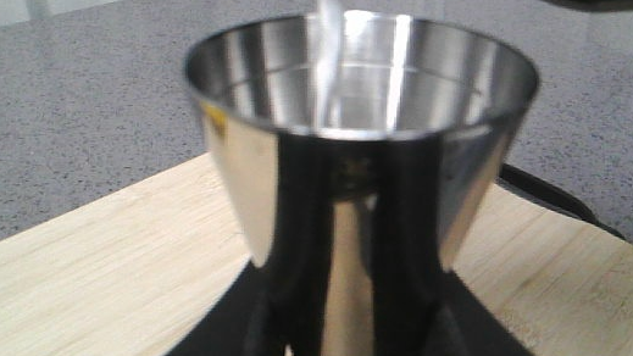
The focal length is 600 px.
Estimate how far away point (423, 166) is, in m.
0.064
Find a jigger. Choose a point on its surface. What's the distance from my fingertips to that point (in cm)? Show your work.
Where the fingertips would meet: at (346, 282), depth ~ 11.6 cm
Jigger: at (356, 206), depth ~ 6.6 cm
Forward = object depth - fingertip depth = 6.6 - 11.6 = -5.0 cm
Right of the fingertips ~ 0.1 cm
Down from the fingertips ~ -2.3 cm
Distance = sqrt(forward**2 + right**2 + down**2) = sqrt((-5.0)**2 + 0.1**2 + (-2.3)**2) = 5.5 cm
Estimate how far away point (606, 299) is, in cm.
25.2
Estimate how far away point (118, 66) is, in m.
0.479
